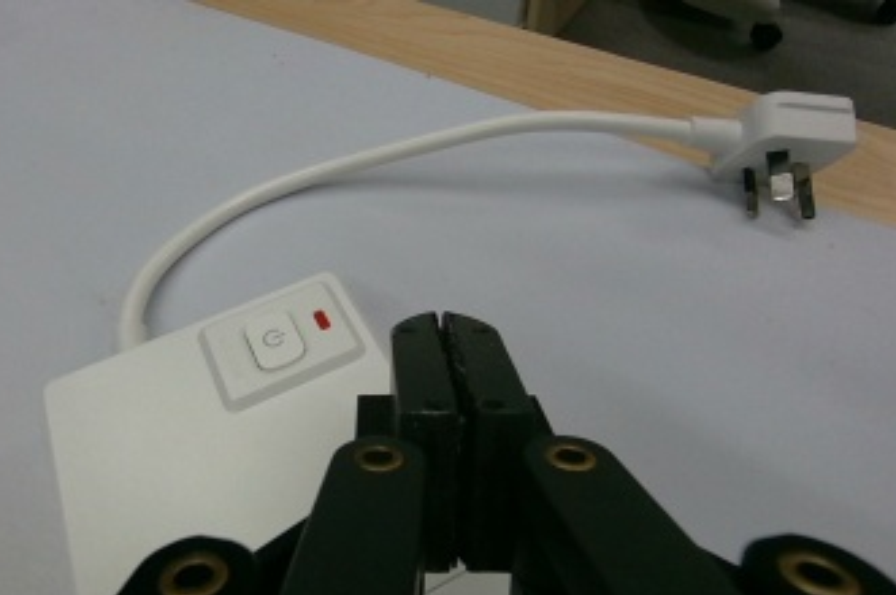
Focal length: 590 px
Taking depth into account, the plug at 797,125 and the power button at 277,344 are 0.182 m apart.
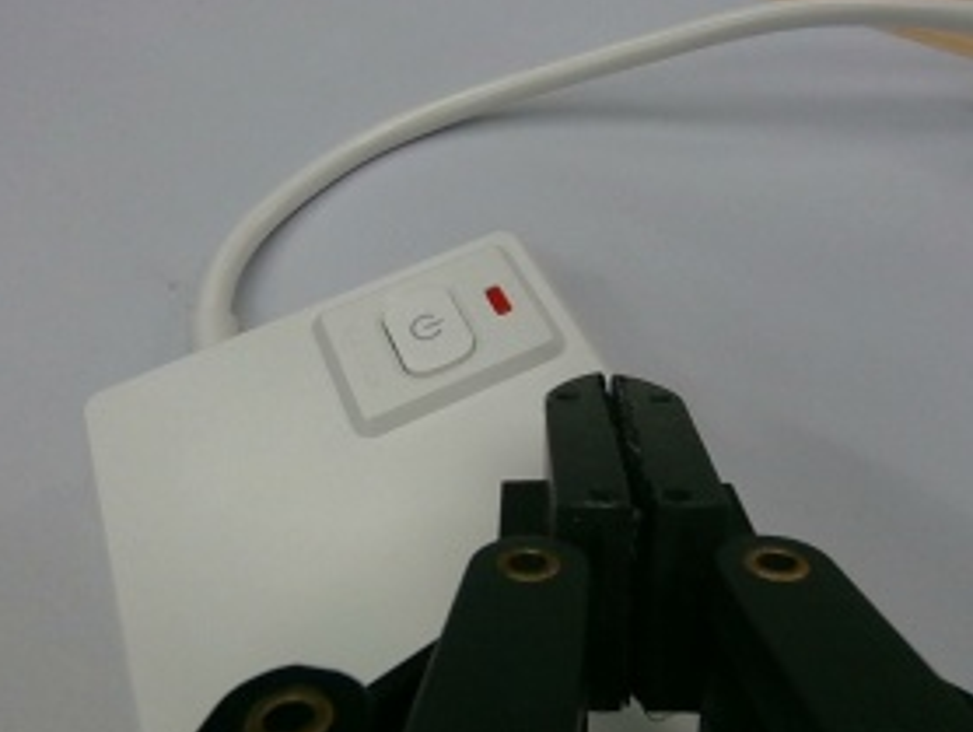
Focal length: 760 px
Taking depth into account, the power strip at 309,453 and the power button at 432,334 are 0.029 m apart.
